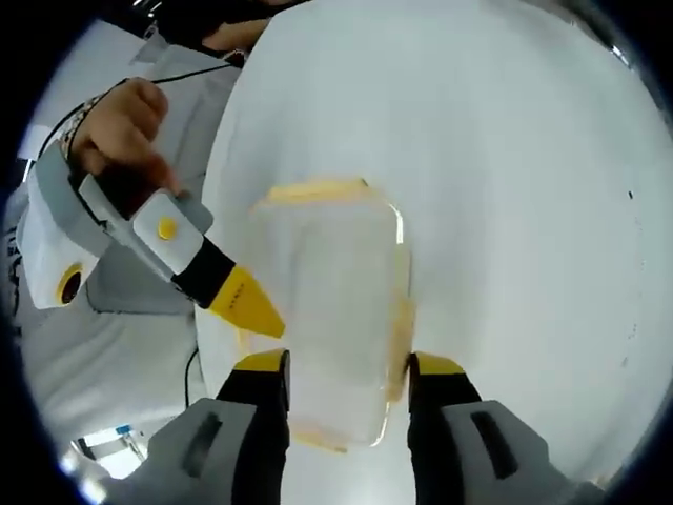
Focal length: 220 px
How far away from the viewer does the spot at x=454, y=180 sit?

Depth: 165 millimeters.

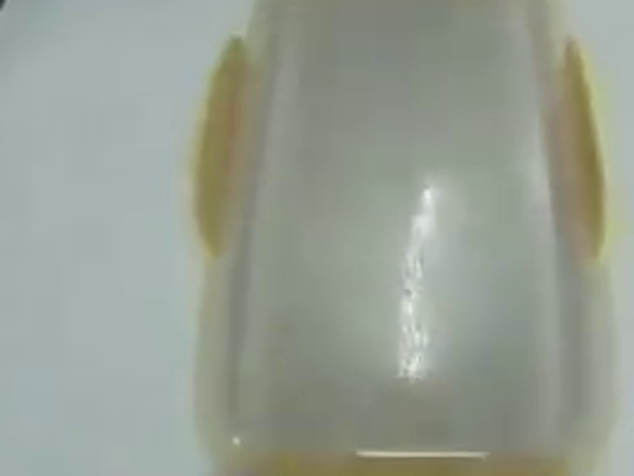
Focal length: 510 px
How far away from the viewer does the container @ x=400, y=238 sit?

Depth: 135 millimeters.

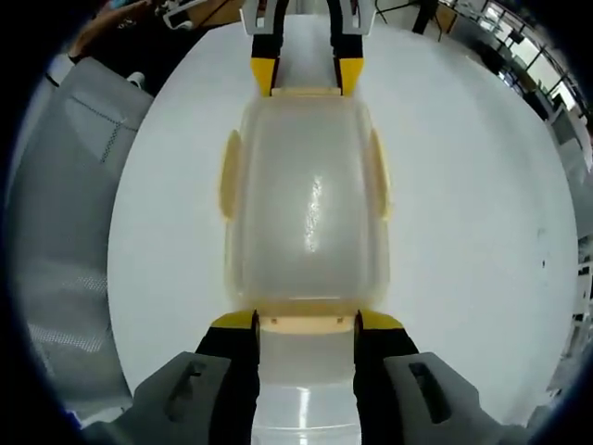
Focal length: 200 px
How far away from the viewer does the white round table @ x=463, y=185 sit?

Depth: 139 millimeters.

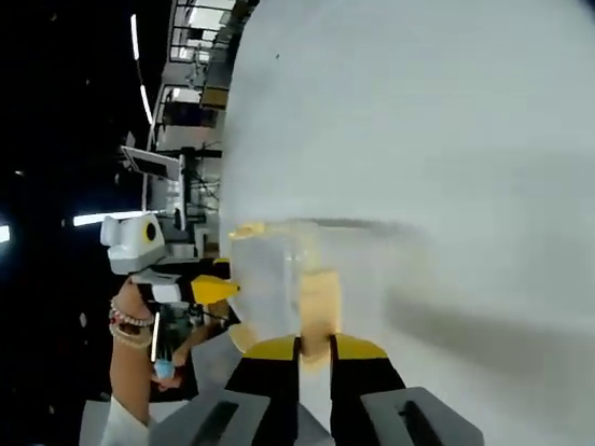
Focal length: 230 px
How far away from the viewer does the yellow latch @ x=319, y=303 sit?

Depth: 111 millimeters.

